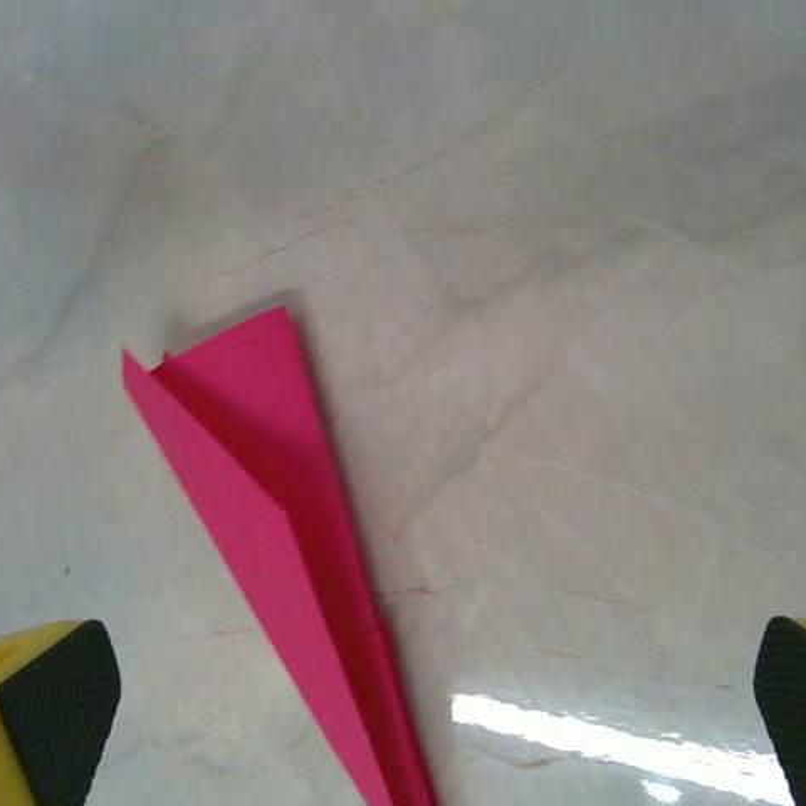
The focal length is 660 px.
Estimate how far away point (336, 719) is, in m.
0.194
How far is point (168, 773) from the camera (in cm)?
26.6
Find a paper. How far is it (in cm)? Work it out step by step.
Position in the image: (229, 407)
Opposite edges: (206, 340), (328, 739)
Size in the image = √((328 - 206)² + (739 - 340)²) = 417 px
Physical size ≈ 12.9 cm
Depth = focal length · physical size / size in the image = 660 · 12.9 / 417 = 20.4 cm
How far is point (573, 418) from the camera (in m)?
0.161
